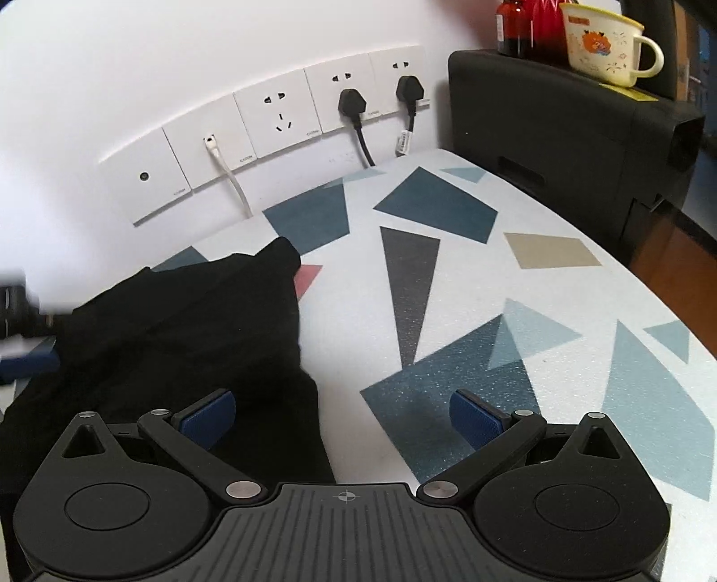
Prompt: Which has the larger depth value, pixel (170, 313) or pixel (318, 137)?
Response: Pixel (318, 137).

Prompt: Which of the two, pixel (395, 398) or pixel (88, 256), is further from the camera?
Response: Pixel (88, 256).

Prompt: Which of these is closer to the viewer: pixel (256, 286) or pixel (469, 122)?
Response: Pixel (256, 286).

